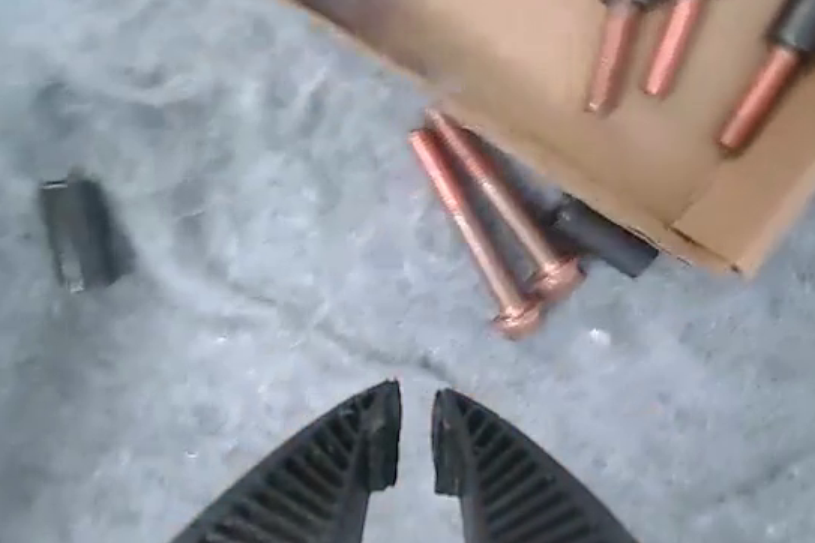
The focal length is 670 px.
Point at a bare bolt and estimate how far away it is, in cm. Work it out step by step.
Location: (520, 312)
Opposite edges: (426, 130), (528, 333)
Apparent size = sqrt((528 - 426)**2 + (333 - 130)**2) = 227 px
True size ~ 7.4 cm
Depth = focal length * true size / apparent size = 670 * 7.4 / 227 = 21.8 cm
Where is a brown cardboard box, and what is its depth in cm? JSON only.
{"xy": [493, 18], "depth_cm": 20.6}
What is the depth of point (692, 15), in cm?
20.2
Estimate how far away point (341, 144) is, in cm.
21.9
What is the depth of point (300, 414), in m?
0.242
